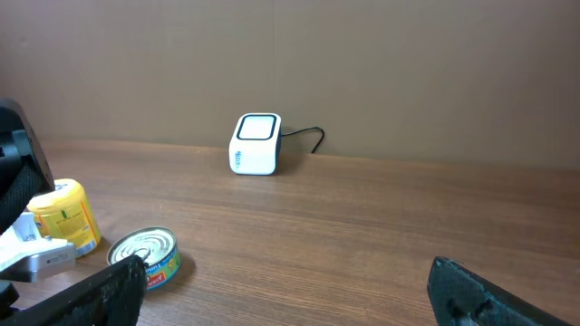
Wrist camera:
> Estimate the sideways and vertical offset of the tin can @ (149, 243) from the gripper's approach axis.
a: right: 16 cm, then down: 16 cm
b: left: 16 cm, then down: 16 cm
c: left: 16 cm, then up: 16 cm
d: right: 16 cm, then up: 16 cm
b
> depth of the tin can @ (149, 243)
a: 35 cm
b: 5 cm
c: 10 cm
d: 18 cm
a
